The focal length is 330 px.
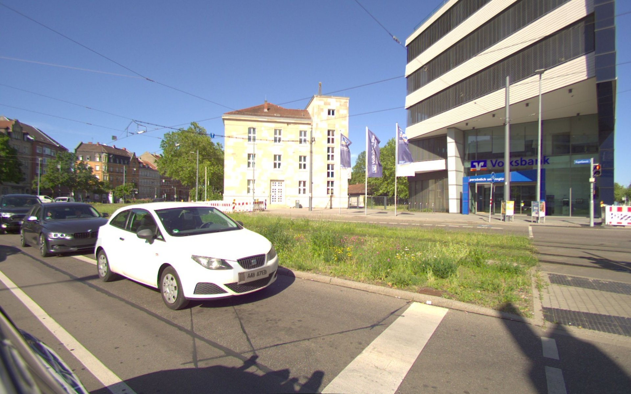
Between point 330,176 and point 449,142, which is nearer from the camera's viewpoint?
point 449,142

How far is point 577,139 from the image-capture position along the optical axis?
89.7 ft

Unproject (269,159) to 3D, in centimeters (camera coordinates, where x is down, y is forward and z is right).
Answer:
(-502, 4579, -570)

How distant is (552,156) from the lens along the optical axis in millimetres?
28472

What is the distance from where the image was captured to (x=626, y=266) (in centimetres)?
665

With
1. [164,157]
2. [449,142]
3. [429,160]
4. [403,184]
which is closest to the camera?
[449,142]

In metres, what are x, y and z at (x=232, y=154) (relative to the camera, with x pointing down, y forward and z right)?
(-5.54, 44.84, -10.63)

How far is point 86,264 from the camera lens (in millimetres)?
7547

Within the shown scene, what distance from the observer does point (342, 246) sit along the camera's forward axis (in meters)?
7.78

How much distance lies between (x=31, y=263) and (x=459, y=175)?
1294 inches

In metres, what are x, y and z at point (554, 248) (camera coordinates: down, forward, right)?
(1.46, 9.42, 7.01)

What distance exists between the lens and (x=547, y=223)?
61.1 feet

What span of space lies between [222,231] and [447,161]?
1327 inches

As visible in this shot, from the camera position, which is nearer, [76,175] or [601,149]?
[601,149]

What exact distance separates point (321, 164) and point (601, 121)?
29219 millimetres

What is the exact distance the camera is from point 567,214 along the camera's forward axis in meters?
27.4

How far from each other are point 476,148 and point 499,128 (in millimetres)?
2607

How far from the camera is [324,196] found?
45.6 meters

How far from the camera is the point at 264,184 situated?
150 ft

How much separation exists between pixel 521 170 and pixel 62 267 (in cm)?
3135

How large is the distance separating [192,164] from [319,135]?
34.7 metres

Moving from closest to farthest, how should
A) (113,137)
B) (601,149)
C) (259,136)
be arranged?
(113,137), (601,149), (259,136)

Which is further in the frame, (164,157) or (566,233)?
(164,157)
